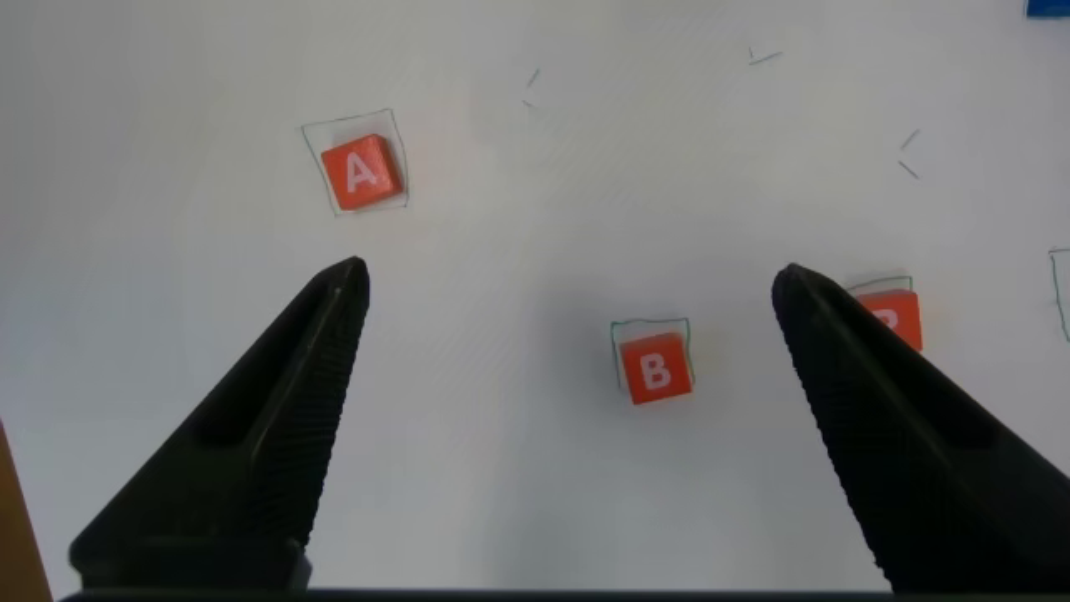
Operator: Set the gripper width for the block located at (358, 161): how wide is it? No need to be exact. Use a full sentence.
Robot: The true width of the block located at (358, 161) is 3 cm.
